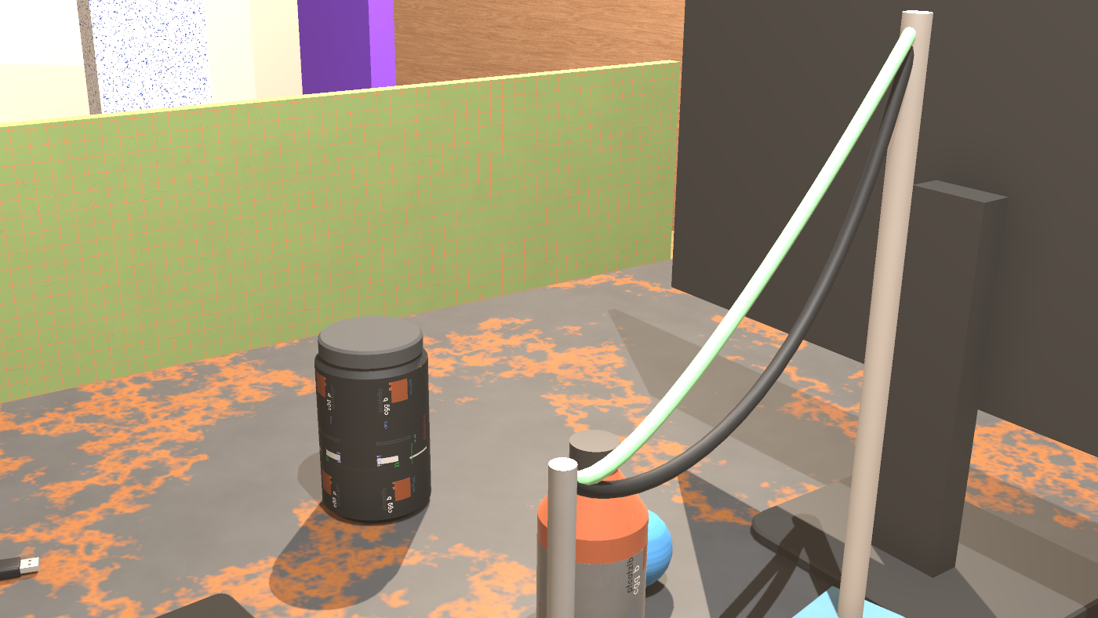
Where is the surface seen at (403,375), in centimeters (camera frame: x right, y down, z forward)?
(-10.7, 4.9, 88.0)

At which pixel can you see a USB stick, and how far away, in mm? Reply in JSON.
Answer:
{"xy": [17, 567], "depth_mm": 837}

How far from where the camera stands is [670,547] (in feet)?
2.701

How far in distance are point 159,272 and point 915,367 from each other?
801 millimetres

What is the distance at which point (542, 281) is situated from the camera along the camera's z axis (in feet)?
5.131

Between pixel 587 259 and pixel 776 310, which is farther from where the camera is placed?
pixel 587 259

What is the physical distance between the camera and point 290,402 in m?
1.126

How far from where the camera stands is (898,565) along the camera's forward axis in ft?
2.786

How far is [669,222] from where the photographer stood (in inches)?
65.60

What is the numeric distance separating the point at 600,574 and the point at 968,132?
37.1 cm

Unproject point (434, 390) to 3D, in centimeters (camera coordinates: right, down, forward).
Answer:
(-11.0, 7.9, 115.5)

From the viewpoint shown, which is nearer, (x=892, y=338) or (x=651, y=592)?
(x=892, y=338)

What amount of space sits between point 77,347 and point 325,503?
448 mm

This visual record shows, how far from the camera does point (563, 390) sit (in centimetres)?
115.9

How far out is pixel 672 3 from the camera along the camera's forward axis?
376.0cm

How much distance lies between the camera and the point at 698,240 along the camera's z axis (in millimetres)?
1006

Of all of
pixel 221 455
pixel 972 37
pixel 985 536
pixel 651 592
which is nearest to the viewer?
pixel 972 37

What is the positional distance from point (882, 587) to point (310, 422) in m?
0.526
